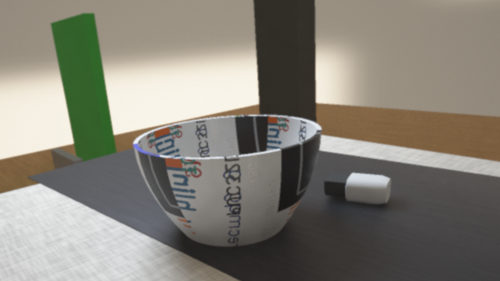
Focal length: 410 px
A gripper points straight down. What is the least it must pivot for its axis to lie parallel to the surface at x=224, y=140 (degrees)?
14 deg
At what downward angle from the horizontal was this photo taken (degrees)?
14 deg
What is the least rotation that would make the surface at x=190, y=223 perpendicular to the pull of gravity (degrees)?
62 deg
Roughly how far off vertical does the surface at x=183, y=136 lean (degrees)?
9 deg
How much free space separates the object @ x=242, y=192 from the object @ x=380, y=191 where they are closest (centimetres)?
2.9 cm
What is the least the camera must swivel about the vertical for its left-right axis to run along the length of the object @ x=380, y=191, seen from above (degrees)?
26 deg
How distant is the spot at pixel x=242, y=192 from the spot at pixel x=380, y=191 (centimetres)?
12.8 cm
